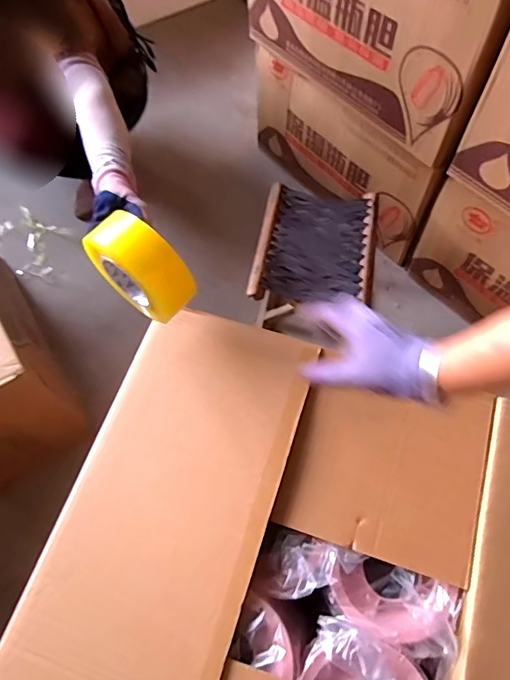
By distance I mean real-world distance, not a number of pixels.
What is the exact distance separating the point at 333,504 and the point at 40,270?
3.306 feet

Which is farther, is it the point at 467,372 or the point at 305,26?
the point at 305,26

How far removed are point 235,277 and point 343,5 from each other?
25.06 inches

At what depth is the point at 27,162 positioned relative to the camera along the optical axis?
3.718 feet

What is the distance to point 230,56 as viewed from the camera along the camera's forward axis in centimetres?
157.8

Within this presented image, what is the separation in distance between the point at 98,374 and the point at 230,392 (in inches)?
23.86

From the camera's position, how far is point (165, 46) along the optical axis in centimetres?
162.6

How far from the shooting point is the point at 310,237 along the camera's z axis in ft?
3.405

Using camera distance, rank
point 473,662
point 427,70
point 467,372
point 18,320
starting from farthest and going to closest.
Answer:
point 18,320 → point 427,70 → point 473,662 → point 467,372

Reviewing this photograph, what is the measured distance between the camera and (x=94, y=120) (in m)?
0.747

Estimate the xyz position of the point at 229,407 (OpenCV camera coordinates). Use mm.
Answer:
(-36, 94, 692)

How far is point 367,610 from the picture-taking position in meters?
0.584

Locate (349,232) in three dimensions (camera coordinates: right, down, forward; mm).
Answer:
(198, -224, 1034)

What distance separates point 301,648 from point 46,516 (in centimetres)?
72.6

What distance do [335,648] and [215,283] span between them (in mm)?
865

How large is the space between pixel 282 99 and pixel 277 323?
1.850 feet

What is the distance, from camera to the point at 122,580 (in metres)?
0.607

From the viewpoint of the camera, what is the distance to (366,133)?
106.6 cm

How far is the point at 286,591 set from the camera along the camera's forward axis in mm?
592

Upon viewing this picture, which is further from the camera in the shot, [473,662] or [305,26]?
[305,26]

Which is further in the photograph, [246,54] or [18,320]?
[246,54]

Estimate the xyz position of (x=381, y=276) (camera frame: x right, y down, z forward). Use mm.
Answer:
(327, -163, 1276)

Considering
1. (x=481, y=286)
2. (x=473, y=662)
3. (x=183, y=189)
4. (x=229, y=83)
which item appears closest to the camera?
(x=473, y=662)
